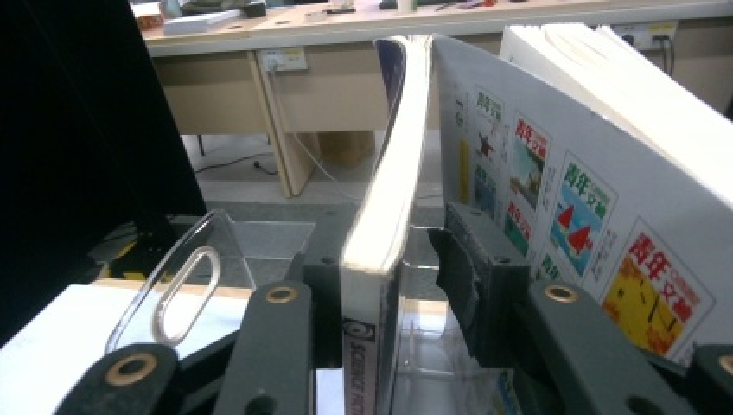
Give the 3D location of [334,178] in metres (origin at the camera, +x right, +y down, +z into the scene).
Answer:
(-0.158, -0.144, 1.869)

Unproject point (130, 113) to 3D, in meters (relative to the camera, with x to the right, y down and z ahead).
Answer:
(-0.770, -0.310, 1.219)

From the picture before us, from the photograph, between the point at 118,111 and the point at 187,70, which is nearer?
the point at 118,111

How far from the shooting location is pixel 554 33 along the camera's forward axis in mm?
164

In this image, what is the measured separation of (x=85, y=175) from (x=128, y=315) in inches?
55.84

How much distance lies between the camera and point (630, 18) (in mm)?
1117

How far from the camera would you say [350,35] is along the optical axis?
4.233 ft

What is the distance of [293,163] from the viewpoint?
1.72 m

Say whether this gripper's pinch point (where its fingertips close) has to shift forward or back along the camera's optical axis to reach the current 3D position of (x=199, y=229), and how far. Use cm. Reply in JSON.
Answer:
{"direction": "forward", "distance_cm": 16.9}

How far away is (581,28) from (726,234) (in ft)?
0.45

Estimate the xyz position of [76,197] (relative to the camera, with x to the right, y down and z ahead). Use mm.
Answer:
(-1019, -35, 1314)

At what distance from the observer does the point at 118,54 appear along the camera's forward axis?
1111 mm

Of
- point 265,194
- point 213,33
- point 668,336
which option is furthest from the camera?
point 265,194

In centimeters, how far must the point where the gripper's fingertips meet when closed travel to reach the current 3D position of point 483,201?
8.0

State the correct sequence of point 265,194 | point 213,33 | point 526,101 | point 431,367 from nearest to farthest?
point 526,101
point 431,367
point 213,33
point 265,194

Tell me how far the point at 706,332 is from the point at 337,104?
1487 mm

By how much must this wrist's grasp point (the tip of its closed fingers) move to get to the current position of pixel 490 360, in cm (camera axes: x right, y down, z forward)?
(1.7, 2.5, -3.4)

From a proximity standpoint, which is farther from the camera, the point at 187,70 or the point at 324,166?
the point at 324,166

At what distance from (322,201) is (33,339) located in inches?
52.79

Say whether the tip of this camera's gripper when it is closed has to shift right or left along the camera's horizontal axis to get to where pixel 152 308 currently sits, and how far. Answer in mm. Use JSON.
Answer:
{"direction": "left", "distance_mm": 144}

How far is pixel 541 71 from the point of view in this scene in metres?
0.14

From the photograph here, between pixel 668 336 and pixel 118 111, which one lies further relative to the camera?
pixel 118 111

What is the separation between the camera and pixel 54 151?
3.969 ft

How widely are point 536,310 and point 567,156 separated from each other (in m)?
0.06

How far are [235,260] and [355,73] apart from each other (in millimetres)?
1191

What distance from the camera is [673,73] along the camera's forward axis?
3.913ft

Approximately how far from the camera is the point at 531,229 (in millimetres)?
135
